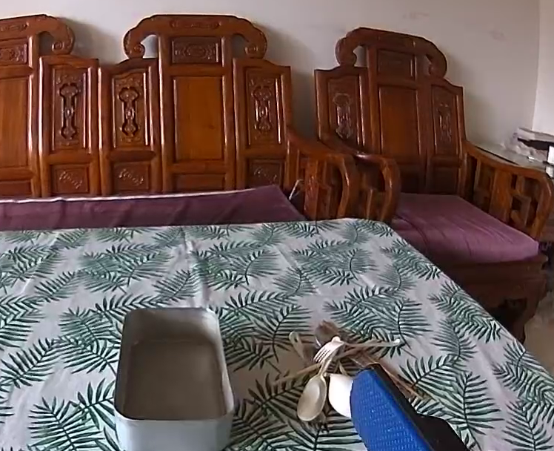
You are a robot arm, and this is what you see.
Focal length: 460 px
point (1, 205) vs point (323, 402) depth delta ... 85 cm
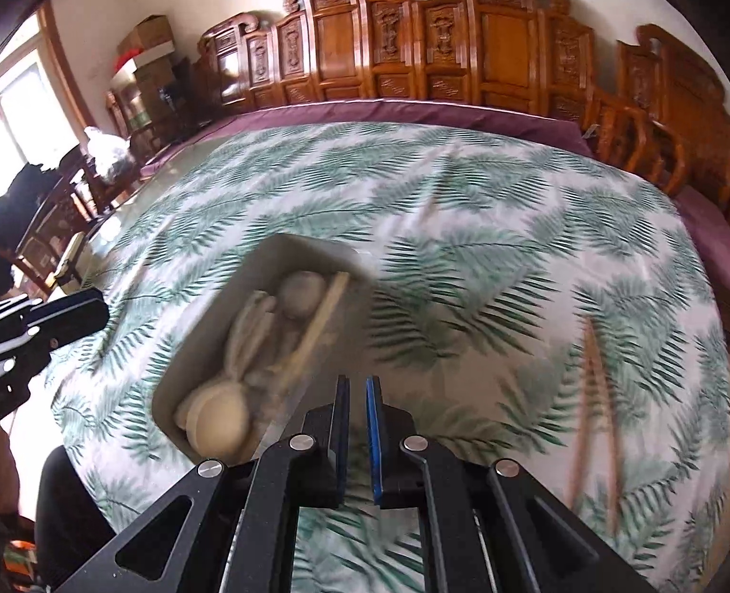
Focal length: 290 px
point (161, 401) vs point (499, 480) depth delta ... 13 cm
